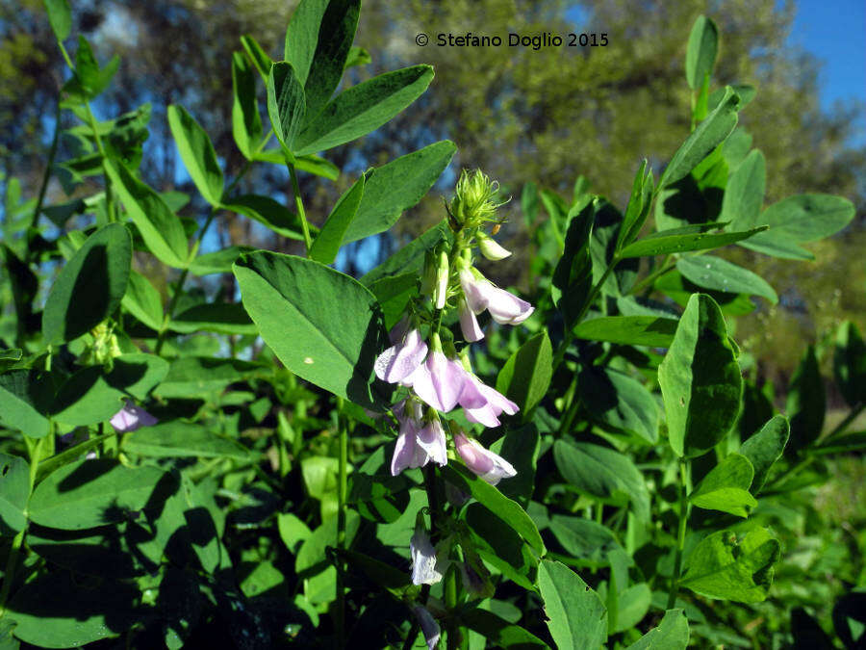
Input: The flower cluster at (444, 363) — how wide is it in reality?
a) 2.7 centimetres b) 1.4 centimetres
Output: a
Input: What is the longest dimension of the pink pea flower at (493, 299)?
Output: 1.6 centimetres
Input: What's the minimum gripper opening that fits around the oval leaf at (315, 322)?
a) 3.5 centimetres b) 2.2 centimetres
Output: b
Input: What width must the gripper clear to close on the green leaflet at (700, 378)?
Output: 1.8 centimetres
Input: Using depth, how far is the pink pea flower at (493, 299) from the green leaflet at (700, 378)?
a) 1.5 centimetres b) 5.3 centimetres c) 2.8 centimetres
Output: b
